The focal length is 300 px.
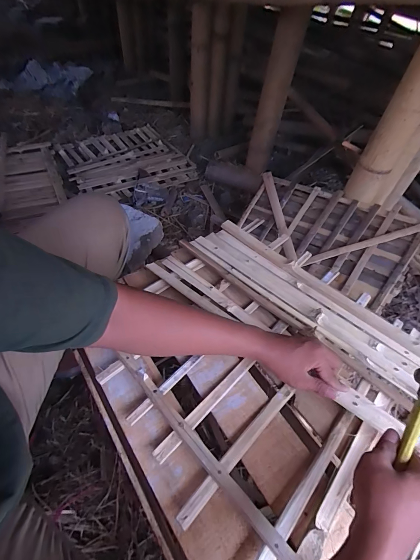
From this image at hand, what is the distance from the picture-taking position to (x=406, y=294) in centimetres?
107.1

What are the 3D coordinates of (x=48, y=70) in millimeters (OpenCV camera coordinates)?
(-861, -1120, 1555)

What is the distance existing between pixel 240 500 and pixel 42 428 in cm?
55.6

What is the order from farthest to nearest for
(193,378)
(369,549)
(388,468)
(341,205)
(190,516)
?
(341,205) → (193,378) → (190,516) → (388,468) → (369,549)

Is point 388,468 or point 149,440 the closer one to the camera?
point 388,468

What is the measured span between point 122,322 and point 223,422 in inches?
9.20

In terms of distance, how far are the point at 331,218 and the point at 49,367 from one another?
0.82 meters

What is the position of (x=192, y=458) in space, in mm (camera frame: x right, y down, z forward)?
(-25, 258, 442)

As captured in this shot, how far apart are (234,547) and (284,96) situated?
129.8 centimetres

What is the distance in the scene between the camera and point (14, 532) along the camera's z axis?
362 mm

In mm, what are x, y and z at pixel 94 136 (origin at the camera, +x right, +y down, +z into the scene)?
(-548, -680, 1391)

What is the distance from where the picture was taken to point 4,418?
1.238ft

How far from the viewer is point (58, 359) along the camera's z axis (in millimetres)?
507

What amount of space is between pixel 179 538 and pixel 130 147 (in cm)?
137.9

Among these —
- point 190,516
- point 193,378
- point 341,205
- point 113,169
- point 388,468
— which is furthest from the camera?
point 113,169

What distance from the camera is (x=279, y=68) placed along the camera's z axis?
104.9 cm

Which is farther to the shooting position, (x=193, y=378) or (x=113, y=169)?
(x=113, y=169)

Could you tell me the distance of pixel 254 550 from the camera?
38.9cm

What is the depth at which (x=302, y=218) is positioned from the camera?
95.4cm

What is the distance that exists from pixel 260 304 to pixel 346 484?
1.001 ft

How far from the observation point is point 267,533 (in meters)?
0.38

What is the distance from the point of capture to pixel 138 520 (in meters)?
0.65

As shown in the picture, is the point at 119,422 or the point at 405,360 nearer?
the point at 119,422
